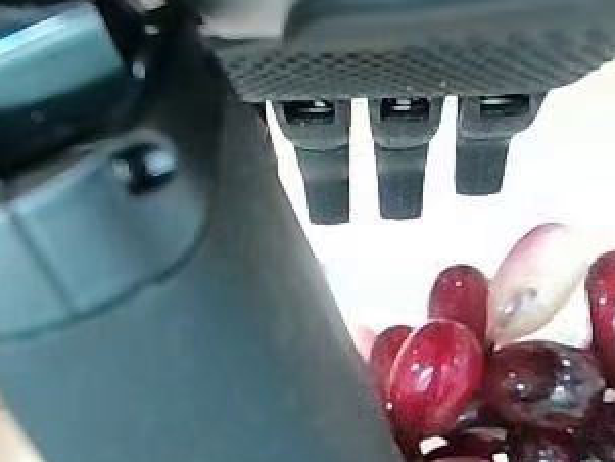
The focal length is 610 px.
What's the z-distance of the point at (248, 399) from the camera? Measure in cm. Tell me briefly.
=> Depth: 6.1 centimeters.
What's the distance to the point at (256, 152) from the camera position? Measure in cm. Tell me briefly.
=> Depth: 6.3 centimeters.
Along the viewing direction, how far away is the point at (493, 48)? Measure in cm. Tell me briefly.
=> Approximately 6.9 centimeters.
